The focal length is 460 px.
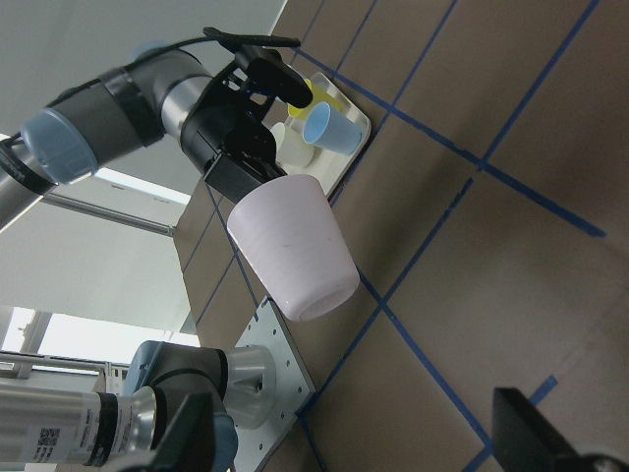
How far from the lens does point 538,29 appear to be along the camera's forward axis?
0.497m

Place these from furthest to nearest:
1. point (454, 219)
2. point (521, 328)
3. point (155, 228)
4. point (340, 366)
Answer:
point (155, 228) → point (340, 366) → point (454, 219) → point (521, 328)

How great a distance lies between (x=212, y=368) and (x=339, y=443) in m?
0.210

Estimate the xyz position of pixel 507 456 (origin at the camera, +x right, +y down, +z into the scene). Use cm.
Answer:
(5.7, 6.5, 13.5)

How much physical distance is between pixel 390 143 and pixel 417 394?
338mm

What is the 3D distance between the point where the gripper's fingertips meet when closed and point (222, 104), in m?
0.302

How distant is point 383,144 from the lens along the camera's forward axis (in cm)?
65.9

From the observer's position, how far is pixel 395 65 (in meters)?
0.666

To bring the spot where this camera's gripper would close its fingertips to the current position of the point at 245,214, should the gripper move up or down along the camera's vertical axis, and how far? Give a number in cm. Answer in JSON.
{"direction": "up", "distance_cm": 7.4}

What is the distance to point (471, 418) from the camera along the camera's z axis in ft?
1.593

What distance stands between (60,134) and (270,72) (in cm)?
19.8

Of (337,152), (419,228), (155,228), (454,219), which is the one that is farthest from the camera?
(155,228)

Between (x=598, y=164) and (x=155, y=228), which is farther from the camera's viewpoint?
(x=155, y=228)

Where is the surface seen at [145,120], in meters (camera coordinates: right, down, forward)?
(-0.160, -0.108, 0.429)

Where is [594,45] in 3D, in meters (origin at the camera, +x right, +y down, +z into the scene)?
(0.273, -0.187, 0.447)

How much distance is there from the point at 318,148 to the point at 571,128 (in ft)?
1.359

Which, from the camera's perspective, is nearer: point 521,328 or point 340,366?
point 521,328

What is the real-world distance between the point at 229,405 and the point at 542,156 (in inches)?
21.89

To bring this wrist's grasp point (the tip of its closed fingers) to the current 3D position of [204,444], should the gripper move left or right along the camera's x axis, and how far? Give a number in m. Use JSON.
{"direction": "left", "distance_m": 0.045}

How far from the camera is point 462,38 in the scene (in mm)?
577

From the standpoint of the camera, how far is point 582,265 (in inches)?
16.80

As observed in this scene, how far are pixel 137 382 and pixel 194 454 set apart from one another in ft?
1.740

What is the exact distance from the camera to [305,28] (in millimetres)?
885

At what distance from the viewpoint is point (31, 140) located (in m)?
0.411

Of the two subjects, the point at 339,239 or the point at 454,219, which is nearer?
the point at 339,239

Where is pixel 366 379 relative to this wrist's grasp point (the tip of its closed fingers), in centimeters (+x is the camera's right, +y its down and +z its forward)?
(5.5, 13.5, 45.5)

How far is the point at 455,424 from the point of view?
50.2 cm
